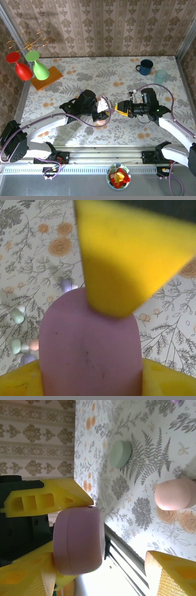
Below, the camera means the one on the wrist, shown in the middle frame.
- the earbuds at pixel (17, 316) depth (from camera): 26 cm
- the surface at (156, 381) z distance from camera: 7 cm
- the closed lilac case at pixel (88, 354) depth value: 7 cm
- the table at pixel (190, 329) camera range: 26 cm
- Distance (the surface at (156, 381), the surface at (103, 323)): 3 cm
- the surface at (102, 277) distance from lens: 6 cm
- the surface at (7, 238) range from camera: 34 cm
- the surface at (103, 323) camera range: 7 cm
